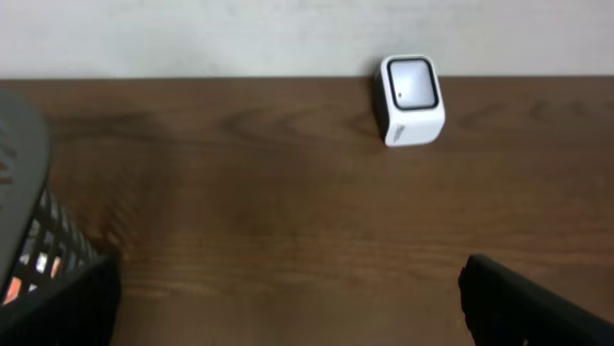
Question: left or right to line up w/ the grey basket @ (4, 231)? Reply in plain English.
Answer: Relative to the end effector, the grey basket @ (4, 231) falls on the left.

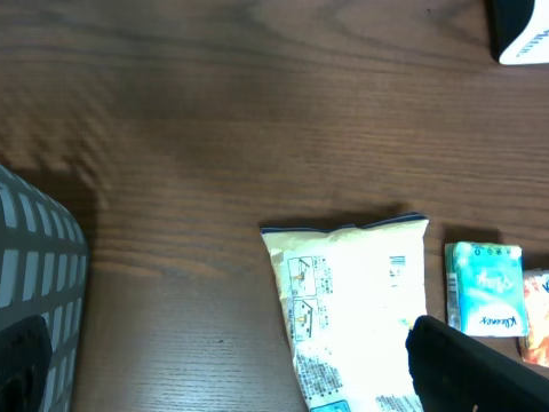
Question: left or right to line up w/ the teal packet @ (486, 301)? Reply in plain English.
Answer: Relative to the end effector, the teal packet @ (486, 301) falls on the right.

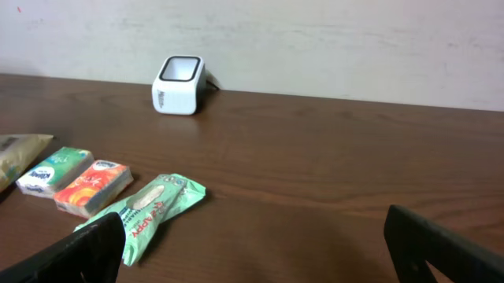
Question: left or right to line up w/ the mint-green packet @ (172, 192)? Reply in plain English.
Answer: Relative to the end effector, the mint-green packet @ (172, 192) falls on the left.

